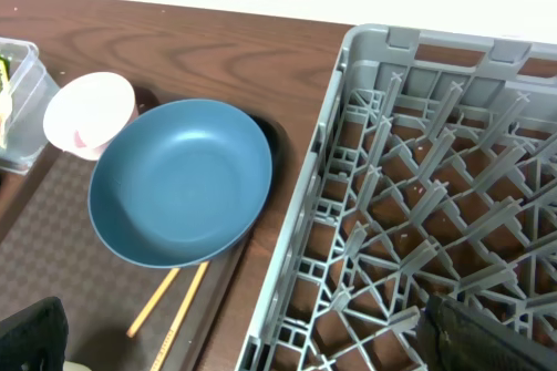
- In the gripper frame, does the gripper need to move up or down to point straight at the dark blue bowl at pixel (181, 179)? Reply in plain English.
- In gripper coordinates, pointing straight at the dark blue bowl at pixel (181, 179) requires the gripper to move down.
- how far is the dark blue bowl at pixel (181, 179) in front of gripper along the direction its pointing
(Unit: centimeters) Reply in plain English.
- Along where the gripper points, the separation between its tips and the dark blue bowl at pixel (181, 179) is 32.6 centimeters.
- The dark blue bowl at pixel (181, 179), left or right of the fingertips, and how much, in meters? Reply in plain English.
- Compared with the fingertips, the dark blue bowl at pixel (181, 179) sits off to the side by 0.069 meters left.
